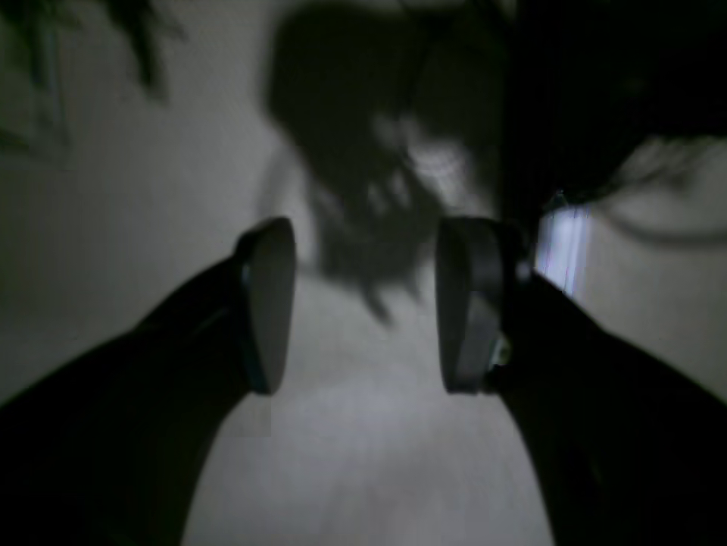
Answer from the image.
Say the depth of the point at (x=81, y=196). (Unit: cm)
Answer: 24.1
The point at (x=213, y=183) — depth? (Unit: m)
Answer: 0.232
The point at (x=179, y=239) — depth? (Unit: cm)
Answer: 24.1
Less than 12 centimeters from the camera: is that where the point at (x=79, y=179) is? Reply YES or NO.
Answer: NO
